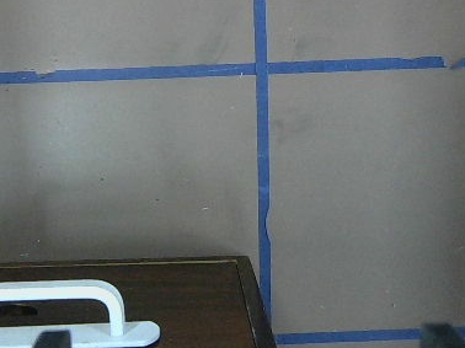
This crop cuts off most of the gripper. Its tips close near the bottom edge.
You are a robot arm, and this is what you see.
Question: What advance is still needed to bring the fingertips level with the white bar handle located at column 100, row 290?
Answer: Around 18.2 centimeters.

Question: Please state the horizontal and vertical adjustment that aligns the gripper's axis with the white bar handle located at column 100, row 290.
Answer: 7.4 centimeters to the left; 5.8 centimeters down.

